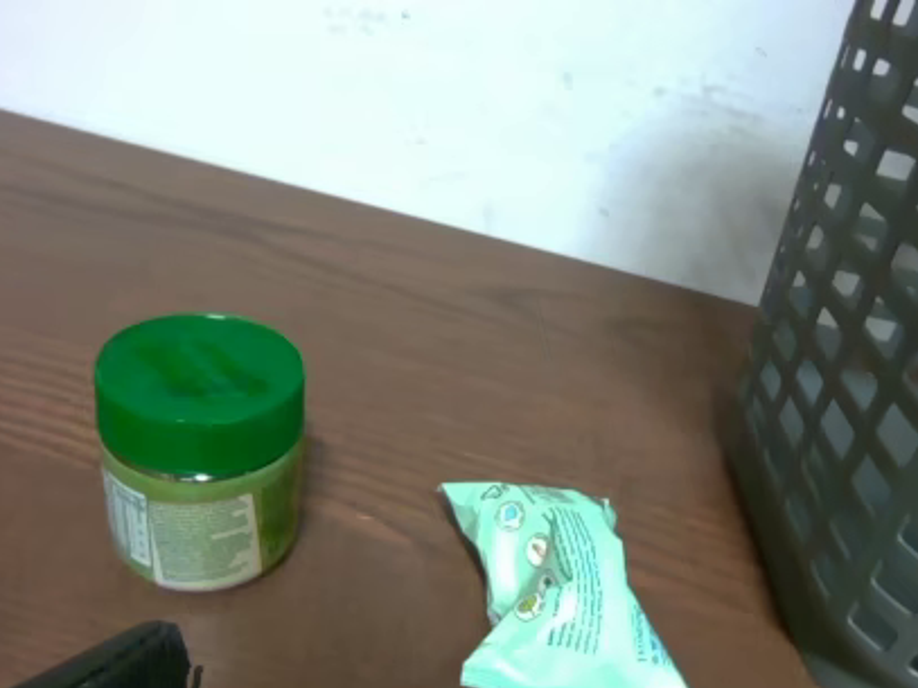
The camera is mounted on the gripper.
**Along its longest axis, how long is the green-lidded jar at column 199, row 371? Answer in centimeters.**
around 9.9 cm

